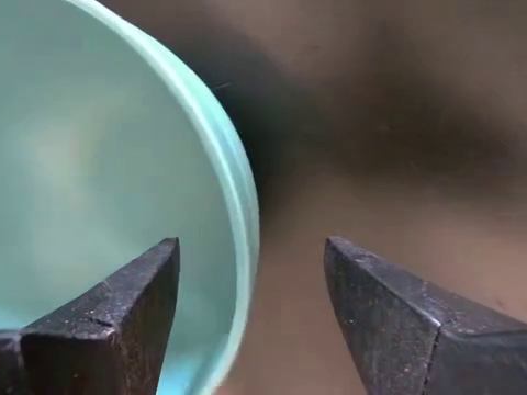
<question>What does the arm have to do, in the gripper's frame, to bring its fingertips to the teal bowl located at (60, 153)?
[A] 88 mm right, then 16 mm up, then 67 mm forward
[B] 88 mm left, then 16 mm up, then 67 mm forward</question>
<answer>[B] 88 mm left, then 16 mm up, then 67 mm forward</answer>
